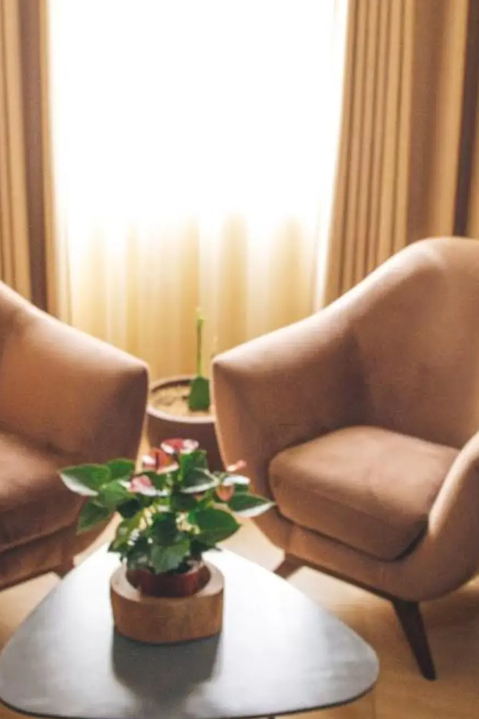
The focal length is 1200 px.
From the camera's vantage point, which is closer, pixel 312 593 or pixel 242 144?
pixel 312 593

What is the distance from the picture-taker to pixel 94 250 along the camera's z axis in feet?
13.2

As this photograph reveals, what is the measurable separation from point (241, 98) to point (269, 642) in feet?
6.62

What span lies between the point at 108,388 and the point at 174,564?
862 millimetres

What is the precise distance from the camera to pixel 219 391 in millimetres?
3114

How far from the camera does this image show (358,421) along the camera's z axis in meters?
3.38

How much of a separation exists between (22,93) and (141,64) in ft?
1.30

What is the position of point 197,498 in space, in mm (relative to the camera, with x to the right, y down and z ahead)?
(-82, 267, 2331)

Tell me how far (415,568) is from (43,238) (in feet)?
5.56

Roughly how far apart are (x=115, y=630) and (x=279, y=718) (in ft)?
1.81

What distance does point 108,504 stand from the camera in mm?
2273

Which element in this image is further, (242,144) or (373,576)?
(242,144)

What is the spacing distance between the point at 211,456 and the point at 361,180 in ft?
3.21

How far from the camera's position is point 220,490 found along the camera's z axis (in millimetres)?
2354

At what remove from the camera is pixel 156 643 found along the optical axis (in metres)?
2.35

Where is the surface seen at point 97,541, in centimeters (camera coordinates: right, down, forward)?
(-39, 49, 326)

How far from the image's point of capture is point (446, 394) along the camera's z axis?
10.9 ft

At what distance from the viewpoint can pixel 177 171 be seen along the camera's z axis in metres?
3.93

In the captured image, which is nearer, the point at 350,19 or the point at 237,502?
the point at 237,502

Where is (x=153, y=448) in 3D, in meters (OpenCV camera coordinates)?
(-0.26, 0.27, 3.67)

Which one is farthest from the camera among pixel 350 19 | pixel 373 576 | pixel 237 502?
pixel 350 19

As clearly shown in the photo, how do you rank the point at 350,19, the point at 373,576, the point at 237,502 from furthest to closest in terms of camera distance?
the point at 350,19
the point at 373,576
the point at 237,502

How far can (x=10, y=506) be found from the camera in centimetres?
285
